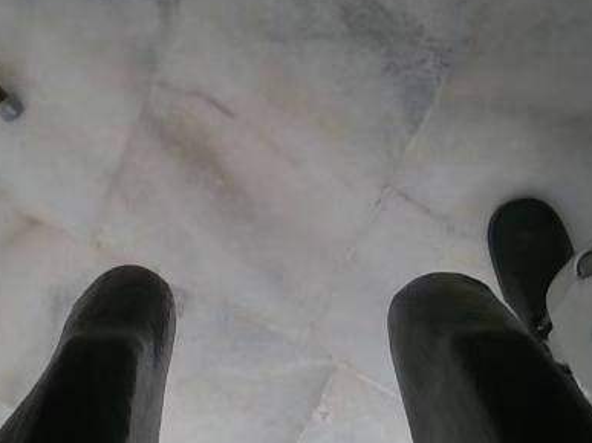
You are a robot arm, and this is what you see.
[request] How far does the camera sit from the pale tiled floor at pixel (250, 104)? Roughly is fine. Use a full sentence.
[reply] From the viewpoint of this photo, the pale tiled floor at pixel (250, 104) is 0.66 m away.
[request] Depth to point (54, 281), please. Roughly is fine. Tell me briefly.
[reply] Along the camera's viewing axis, point (54, 281) is 0.72 m out.
